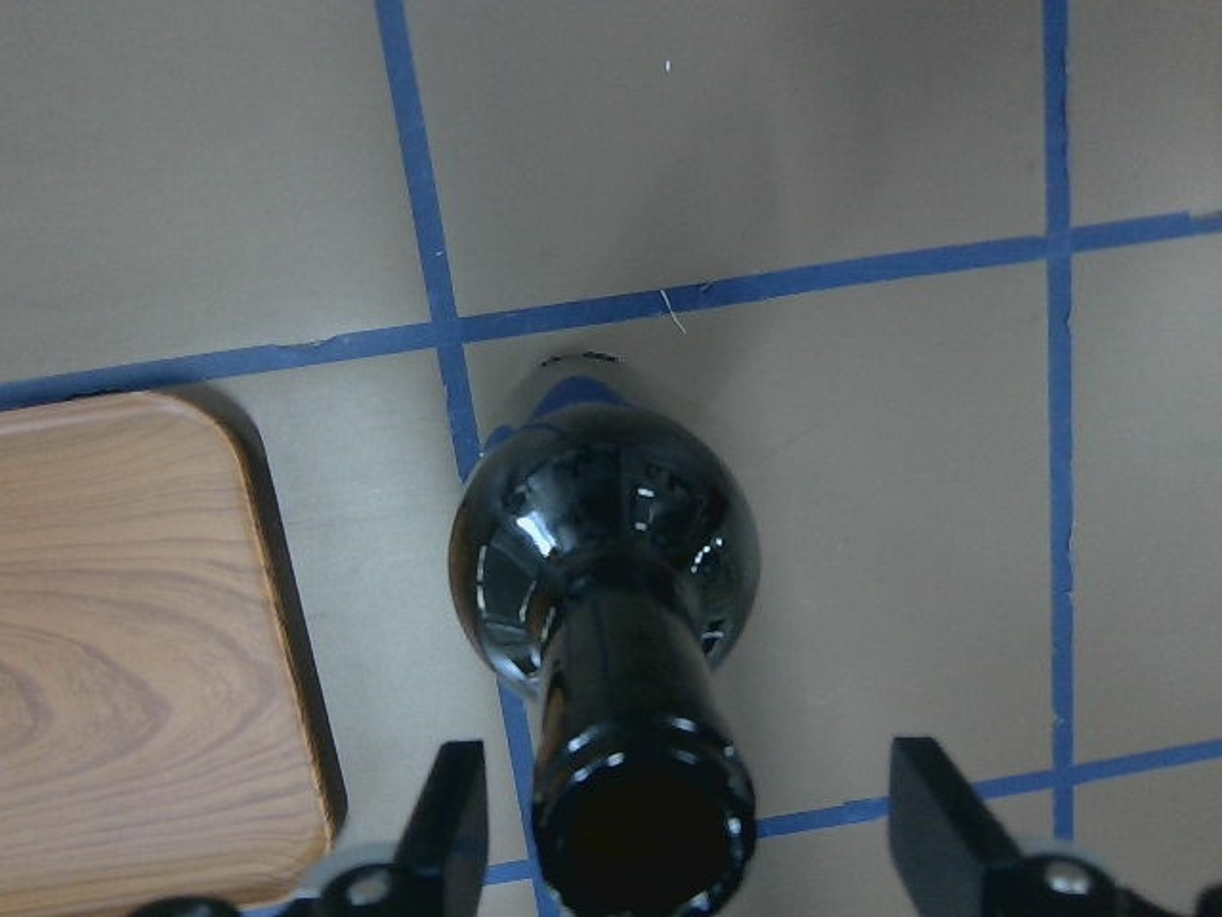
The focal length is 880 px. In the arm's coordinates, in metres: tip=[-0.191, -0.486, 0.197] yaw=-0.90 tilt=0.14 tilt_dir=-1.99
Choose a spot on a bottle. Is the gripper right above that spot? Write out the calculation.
Bottle: at (604, 553)
Where the gripper would land: (614, 491)
Offset right in the image ≈ -0.013 m
Offset up in the image ≈ 0.036 m (measured in the arm's xy plane; from this camera angle, the point appears below the landing spot)
Image right, in the arm's axes = (cos(yaw), sin(yaw)) = (cos(-0.90), sin(-0.90)) = (0.622, -0.783)
Image up, in the arm's axes = (-sin(yaw), cos(yaw)) = (0.783, 0.622)
Move = offset right * image right + offset up * image up = -0.013 * (0.622, -0.783) + 0.036 * (0.783, 0.622) = (0.020, 0.033) m
New position = tip + move = (-0.191, -0.486) + (0.020, 0.033) = (-0.171, -0.453) m
Length of the move = sqrt(0.020^2 + 0.033^2) = 0.039 m
Lined up (within 0.02 m)? 0.039 >= 0.02, so no
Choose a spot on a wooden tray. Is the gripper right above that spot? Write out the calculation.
Wooden tray: at (163, 774)
Where the gripper would land: (614, 491)
Offset right in the image ≈ -0.191 m
Offset up in the image ≈ -0.118 m
Image right, in the arm's axes = (cos(yaw), sin(yaw)) = (cos(-0.90), sin(-0.90)) = (0.622, -0.783)
Image up, in the arm's axes = (-sin(yaw), cos(yaw)) = (0.783, 0.622)
Move = offset right * image right + offset up * image up = -0.191 * (0.622, -0.783) + (-0.118) * (0.783, 0.622) = (-0.211, 0.076) m
New position = tip + move = (-0.191, -0.486) + (-0.211, 0.076) = (-0.402, -0.410) m
Length of the move = sqrt((-0.211)^2 + 0.076^2) = 0.224 m
Lined up (within 0.02 m)? 0.224 >= 0.02, so no
